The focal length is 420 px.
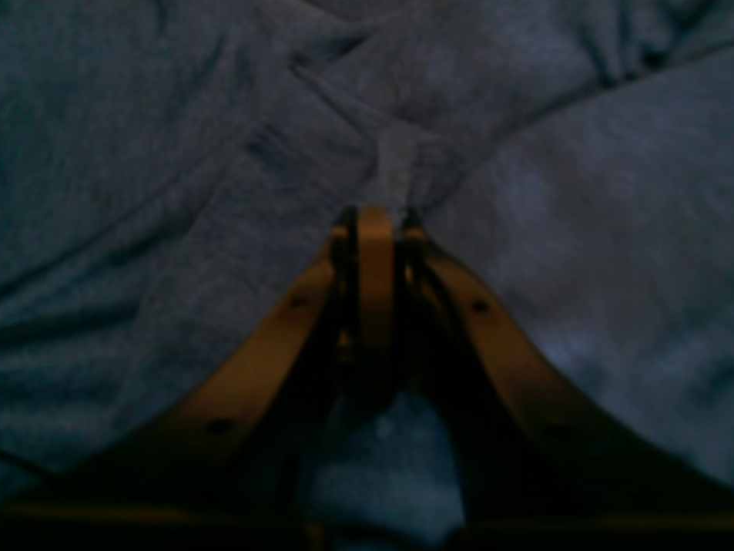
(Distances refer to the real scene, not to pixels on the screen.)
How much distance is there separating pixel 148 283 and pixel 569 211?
14.6cm

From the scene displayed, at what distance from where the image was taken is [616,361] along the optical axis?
0.428 ft

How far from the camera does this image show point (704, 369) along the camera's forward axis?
0.415ft

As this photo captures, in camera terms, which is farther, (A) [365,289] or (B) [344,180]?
(B) [344,180]

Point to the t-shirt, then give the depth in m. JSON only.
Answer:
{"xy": [125, 151], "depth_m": 0.151}

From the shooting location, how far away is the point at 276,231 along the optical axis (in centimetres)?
14.6

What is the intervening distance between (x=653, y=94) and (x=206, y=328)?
160 millimetres

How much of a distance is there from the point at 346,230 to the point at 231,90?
0.075 m

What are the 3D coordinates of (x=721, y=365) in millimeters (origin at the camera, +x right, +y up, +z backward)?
(110, -28, -126)

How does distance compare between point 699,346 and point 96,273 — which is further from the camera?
point 96,273

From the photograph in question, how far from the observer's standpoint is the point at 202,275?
15.0 centimetres

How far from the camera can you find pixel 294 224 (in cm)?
14.5

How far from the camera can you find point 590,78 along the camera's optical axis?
0.123 m

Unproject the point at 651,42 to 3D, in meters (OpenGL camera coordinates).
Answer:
(0.083, 0.068, -0.118)

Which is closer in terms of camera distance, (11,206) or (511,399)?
(511,399)

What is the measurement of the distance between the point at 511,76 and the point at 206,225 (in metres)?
0.111

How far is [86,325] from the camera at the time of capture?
16.2 cm

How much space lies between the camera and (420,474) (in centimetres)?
13.0
